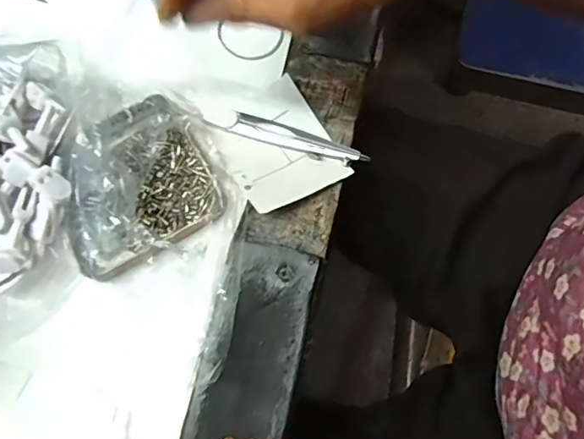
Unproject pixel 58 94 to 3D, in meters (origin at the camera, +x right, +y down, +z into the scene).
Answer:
(-0.148, -0.080, 0.334)

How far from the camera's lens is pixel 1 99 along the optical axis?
0.33 metres

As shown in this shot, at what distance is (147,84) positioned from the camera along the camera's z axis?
1.241 feet

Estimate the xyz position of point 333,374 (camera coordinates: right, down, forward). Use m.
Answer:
(0.068, 0.245, 0.842)

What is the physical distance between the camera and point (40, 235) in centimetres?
32.4

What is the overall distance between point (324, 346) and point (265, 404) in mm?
581

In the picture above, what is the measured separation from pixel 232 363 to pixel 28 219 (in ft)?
0.49

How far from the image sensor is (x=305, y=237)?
32.9cm

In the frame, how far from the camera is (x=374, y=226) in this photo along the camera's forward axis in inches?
16.62

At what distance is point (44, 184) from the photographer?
312mm

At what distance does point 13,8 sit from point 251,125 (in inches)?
8.27

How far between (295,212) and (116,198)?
0.365ft

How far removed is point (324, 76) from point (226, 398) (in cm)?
21.7

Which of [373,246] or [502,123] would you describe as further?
[502,123]

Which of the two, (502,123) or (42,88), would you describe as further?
(502,123)

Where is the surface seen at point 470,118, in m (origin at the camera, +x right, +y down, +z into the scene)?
(0.395, -0.222, 1.109)

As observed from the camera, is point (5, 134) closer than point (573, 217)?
Yes

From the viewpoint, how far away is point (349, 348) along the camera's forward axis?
87.3cm

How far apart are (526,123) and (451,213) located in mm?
829

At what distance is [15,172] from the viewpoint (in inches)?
12.51

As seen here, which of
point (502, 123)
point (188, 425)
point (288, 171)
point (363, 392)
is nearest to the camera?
point (188, 425)

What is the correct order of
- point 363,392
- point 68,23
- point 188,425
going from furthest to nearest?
point 363,392, point 68,23, point 188,425

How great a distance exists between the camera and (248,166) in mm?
337
